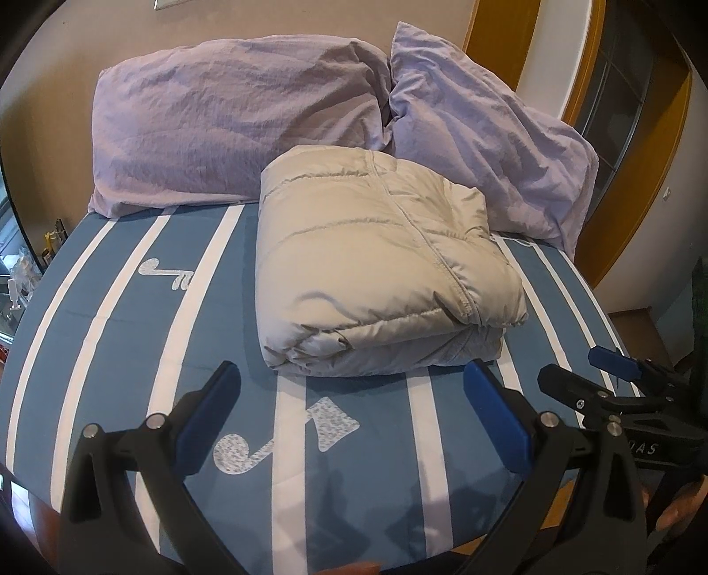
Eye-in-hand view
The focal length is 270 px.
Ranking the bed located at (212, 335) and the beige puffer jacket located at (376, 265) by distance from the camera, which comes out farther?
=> The bed, I'd say.
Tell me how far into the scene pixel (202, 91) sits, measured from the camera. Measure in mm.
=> The camera is 302 mm from pixel (202, 91).
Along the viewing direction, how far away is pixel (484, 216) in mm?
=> Pixel (484, 216) sits about 321 mm away.
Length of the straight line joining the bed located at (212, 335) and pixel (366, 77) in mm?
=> It's about 487 mm.
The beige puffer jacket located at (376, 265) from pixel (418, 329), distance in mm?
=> I get 60 mm.
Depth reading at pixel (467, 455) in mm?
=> Estimated at 220 mm.
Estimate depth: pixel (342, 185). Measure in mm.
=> It's roughly 271 mm from the lens.
